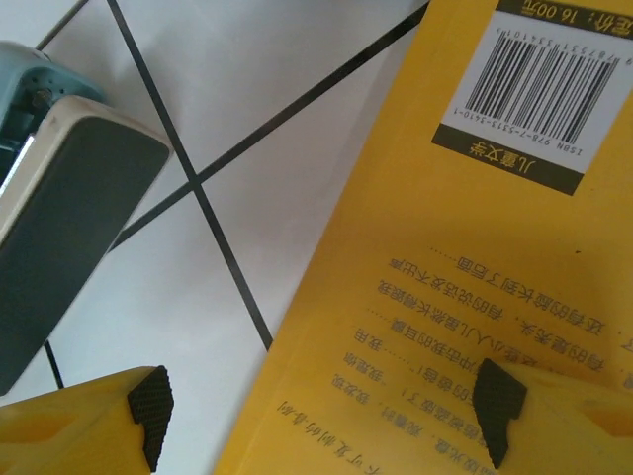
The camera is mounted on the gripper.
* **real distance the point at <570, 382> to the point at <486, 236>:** 4 centimetres
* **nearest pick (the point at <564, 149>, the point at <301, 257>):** the point at <564, 149>
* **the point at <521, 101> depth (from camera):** 9 centimetres
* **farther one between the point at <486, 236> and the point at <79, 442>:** the point at <486, 236>
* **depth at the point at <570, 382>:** 7 centimetres
